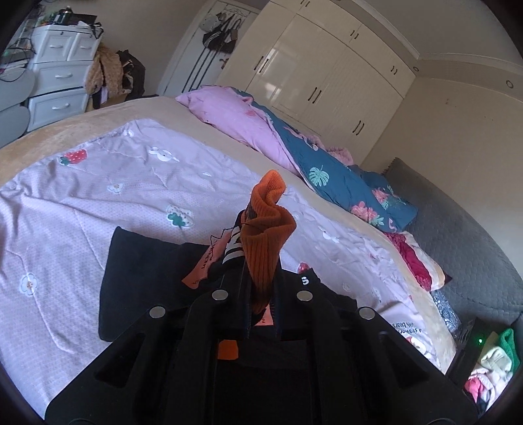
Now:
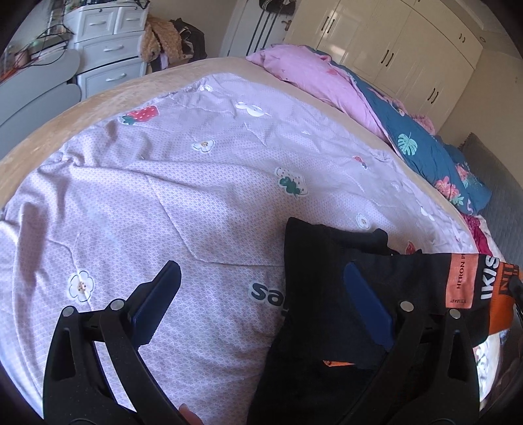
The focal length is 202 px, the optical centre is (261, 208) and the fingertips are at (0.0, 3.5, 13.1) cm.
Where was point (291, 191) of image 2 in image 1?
[176, 224]
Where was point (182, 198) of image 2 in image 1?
[97, 227]
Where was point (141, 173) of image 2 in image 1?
[70, 206]
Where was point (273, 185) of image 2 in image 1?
[163, 219]
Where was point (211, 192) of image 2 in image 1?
[116, 223]
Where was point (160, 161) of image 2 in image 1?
[84, 198]
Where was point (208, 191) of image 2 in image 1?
[114, 222]
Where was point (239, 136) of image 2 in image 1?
[144, 179]
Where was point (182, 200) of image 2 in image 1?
[96, 228]
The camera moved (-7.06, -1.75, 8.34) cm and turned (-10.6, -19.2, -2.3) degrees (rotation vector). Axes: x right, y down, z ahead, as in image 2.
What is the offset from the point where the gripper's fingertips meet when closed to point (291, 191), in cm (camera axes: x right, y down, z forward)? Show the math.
In image 1: (176, 224)
Lens distortion: too large to triangulate
Estimated depth ~ 27.4 cm
Right of the camera = (x - centre x) * depth / focal length = (291 - 261) * 27.4 / 202 = 4.1 cm
Down from the camera = (y - centre y) * depth / focal length = (191 - 208) * 27.4 / 202 = -2.3 cm
Offset = (right, down, depth) - fingertips = (4.1, -2.3, 27.4) - (0.0, 3.5, 13.1) = (4.1, -5.8, 14.3) cm
Would closing now pinch that exact spot? no
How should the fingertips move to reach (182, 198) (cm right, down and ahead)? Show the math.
In image 1: (97, 227)
Lens distortion: too large to triangulate
Estimated depth ~ 21.3 cm
Right of the camera ~ -8.7 cm
Down from the camera ~ -1.1 cm
Offset = (right, down, depth) - fingertips = (-8.7, -1.1, 21.3) - (0.0, 3.5, 13.1) = (-8.7, -4.6, 8.2) cm
Would closing now pinch that exact spot? no
